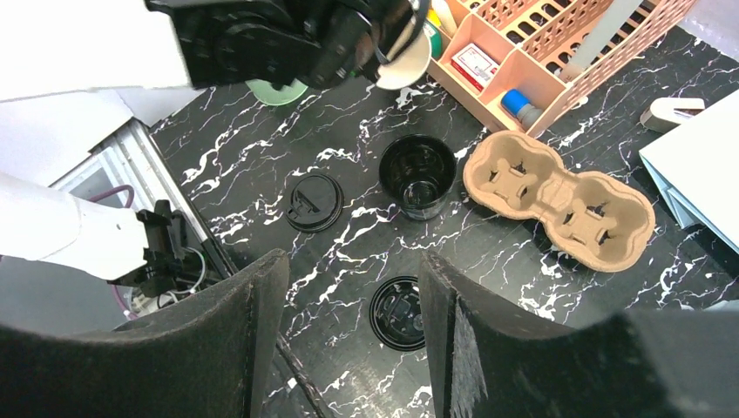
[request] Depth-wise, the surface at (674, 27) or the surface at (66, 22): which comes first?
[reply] The surface at (66, 22)
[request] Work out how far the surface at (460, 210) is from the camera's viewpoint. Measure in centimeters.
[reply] 50.6 cm
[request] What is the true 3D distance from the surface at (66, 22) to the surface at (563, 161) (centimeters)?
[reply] 51.6 cm
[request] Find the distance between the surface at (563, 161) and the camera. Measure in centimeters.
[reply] 50.1 cm
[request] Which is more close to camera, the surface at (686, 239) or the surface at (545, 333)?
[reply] The surface at (545, 333)
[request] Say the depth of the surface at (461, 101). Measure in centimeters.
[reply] 54.6 cm
